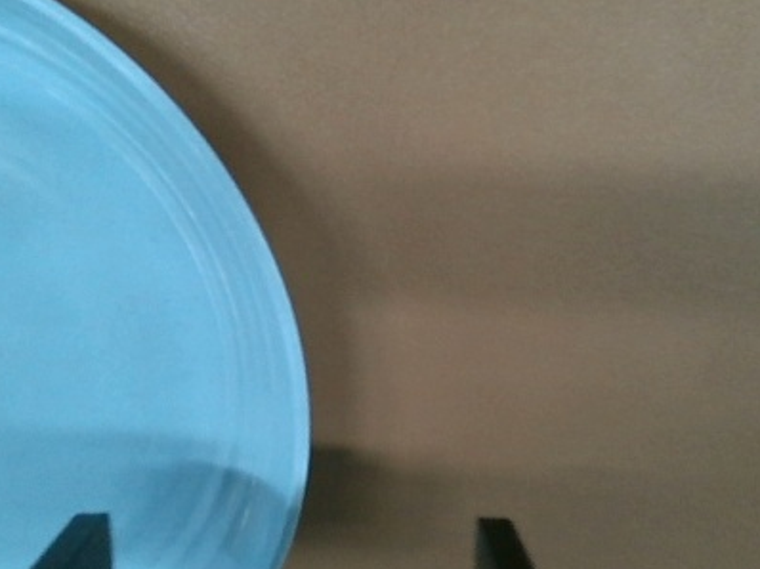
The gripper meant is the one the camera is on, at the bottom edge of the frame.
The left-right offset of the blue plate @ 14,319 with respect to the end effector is 66 mm to the left.
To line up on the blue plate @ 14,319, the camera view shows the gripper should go up.
